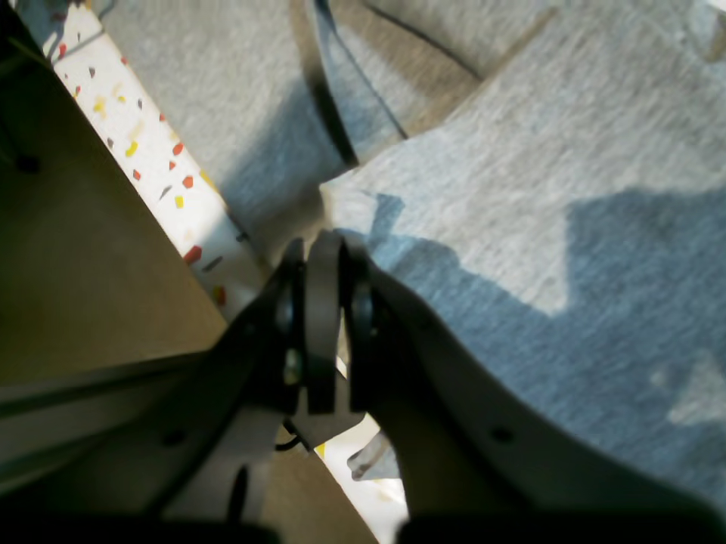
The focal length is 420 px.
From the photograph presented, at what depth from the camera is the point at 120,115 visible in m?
0.259

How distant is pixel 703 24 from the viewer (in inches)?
6.26

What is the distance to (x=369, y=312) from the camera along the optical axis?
0.304ft

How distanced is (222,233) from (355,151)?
0.089 metres

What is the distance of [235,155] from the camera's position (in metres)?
0.224

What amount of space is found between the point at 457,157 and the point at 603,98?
0.057m

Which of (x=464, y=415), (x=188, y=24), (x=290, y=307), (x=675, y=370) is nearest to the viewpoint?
(x=464, y=415)

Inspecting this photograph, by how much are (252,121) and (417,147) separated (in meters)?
0.098

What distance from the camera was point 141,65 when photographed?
249 millimetres

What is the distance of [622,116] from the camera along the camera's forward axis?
163mm

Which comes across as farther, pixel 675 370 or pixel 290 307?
pixel 675 370

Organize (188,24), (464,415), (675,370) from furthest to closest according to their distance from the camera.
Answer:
(188,24) → (675,370) → (464,415)

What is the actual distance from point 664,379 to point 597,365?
0.022 metres

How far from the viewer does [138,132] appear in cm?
25.3

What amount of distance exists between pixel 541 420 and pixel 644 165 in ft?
0.464

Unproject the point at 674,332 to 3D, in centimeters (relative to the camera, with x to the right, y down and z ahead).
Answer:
(11.4, 2.2, 16.0)

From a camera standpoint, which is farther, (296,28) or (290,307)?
(296,28)

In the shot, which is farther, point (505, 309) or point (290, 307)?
point (505, 309)

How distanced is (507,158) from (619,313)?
74mm

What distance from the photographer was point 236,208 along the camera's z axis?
223 mm

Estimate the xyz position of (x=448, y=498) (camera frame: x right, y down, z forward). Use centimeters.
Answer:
(1.3, 3.5, 6.4)

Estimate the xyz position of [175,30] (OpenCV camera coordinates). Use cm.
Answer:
(-11.3, -14.6, 24.1)

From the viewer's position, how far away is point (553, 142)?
170 millimetres
